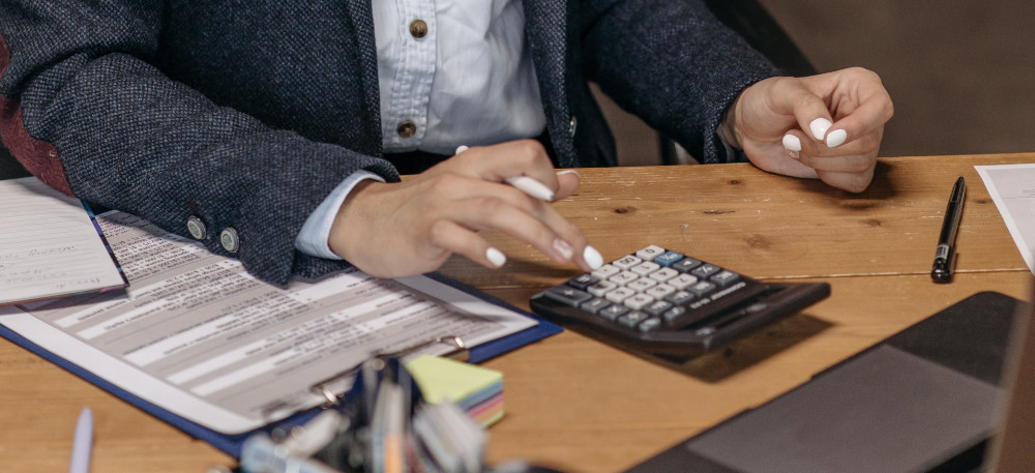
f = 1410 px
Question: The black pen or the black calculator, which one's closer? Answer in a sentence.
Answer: The black calculator is nearer the lens.

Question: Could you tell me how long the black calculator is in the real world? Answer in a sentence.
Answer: I'd say 6.5 inches.

